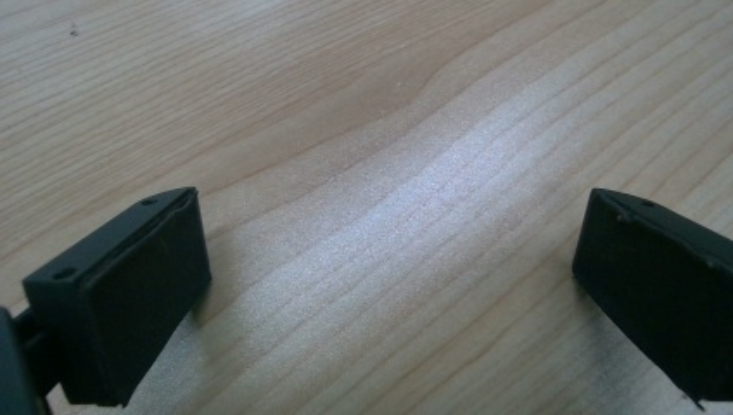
Input: Estimate the camera's range to point (412, 241).
Output: 100 millimetres or so.
Input: What is the depth value of point (374, 249)?
Output: Approximately 99 millimetres.
Input: depth check: point (389, 229) beyond point (130, 49)?
Output: no
Input: Distance of point (438, 210) from the lens?
Output: Roughly 104 millimetres.
Input: What distance is point (571, 246) from the camera at?
Output: Close to 100 millimetres.
Input: the depth at point (604, 357)?
Output: Approximately 90 millimetres.
